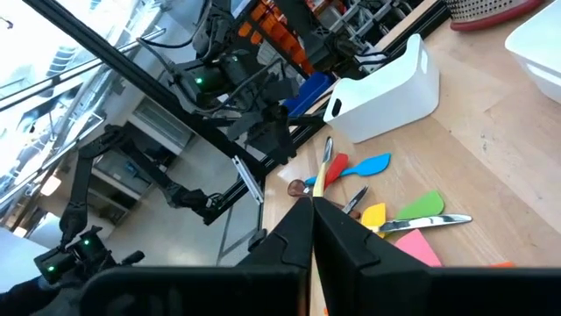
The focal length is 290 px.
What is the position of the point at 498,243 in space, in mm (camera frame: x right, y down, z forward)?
(218, 84, 283)

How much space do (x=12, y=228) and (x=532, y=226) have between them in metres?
6.234

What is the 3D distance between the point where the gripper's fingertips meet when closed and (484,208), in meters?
0.300

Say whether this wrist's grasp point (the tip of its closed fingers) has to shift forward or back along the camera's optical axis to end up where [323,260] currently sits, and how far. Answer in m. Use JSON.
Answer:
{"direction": "back", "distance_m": 0.024}

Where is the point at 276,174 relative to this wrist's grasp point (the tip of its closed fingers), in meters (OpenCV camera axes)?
(-0.025, 0.020, 0.680)

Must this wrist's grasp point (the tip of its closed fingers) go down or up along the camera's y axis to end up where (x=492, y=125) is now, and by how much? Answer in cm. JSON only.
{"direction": "up", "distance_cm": 6.4}

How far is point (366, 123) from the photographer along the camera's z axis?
1.688ft

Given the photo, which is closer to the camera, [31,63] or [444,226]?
[444,226]

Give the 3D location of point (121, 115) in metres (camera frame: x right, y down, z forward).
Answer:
(-2.878, -0.806, 5.065)

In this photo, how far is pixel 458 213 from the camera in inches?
13.05

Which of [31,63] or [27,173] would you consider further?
[27,173]

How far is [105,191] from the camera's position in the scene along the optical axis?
5.027 m

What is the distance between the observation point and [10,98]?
3.375 metres

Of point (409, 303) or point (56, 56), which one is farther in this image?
point (56, 56)

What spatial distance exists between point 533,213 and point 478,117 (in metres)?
0.166

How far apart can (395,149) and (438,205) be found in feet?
0.487

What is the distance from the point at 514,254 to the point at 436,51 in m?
0.438

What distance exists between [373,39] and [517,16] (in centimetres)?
180.3

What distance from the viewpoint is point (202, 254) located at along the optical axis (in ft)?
10.432

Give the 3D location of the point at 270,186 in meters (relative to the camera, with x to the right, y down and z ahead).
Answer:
(-0.031, 0.071, 0.772)

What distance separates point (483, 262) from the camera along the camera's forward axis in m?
0.282

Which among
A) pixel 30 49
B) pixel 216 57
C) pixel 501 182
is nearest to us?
pixel 501 182

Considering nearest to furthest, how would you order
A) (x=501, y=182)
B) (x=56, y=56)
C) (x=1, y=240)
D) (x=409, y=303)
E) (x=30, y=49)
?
(x=409, y=303)
(x=501, y=182)
(x=30, y=49)
(x=56, y=56)
(x=1, y=240)

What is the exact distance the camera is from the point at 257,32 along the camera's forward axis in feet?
8.299

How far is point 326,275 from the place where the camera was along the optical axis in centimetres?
8.3

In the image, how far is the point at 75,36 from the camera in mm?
614

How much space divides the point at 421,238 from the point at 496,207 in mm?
84
